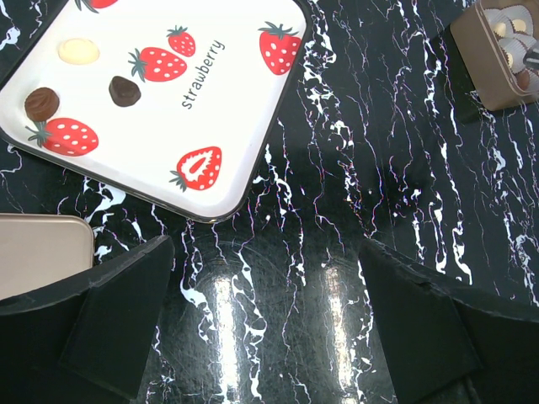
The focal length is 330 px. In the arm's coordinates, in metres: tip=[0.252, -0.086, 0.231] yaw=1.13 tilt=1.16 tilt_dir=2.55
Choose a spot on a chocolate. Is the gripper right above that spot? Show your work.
Chocolate: at (124, 92)
Where the gripper would land: (198, 274)
Gap right in the image ≈ -0.097 m
Gap up in the image ≈ 0.195 m
Image right, in the arm's axes = (cos(yaw), sin(yaw)) = (cos(1.13), sin(1.13)) = (0.427, 0.904)
Image up, in the arm's axes = (-sin(yaw), cos(yaw)) = (-0.904, 0.427)
Move = gap right × image right + gap up × image up = -0.097 × (0.427, 0.904) + 0.195 × (-0.904, 0.427) = (-0.218, -0.004) m
Goal = tip + move = (0.252, -0.086) + (-0.218, -0.004) = (0.034, -0.090) m
Length of the move = √((-0.218)² + (-0.004)²) = 0.218 m
Lined up (within 0.02 m)? 0.218 ≥ 0.02, so no
